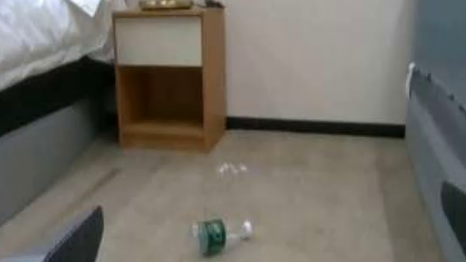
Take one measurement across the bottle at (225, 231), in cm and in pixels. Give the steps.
Real span ~ 16.4 cm
Edges: (195, 242), (251, 223)
Span in the image = sqrt((251 - 195)**2 + (242 - 223)**2) = 59 px
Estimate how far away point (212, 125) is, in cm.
182.4
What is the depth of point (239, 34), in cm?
195.6
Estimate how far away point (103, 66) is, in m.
1.873
